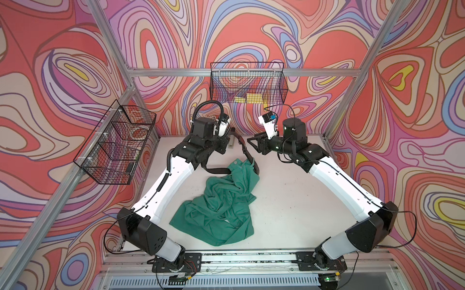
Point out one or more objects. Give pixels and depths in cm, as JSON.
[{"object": "yellow sticky note pad", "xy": [253, 99], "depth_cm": 85.3}]
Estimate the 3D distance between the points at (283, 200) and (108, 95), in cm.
97.3
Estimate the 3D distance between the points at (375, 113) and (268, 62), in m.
0.568
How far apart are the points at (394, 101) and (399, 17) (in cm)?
34.4
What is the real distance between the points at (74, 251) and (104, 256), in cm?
17.0
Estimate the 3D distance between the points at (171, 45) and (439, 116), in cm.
107.0
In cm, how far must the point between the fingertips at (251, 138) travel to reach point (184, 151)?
30.6
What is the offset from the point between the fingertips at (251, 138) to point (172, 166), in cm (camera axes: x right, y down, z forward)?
-24.0, 9.5, -23.9
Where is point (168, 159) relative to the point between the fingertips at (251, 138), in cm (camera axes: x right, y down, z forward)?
-25.3, 7.6, -23.5
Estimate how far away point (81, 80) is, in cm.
65.1
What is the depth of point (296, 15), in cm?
76.5
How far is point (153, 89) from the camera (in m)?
0.995
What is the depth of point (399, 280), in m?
0.721
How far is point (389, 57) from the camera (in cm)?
78.0
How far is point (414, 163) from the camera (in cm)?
65.4
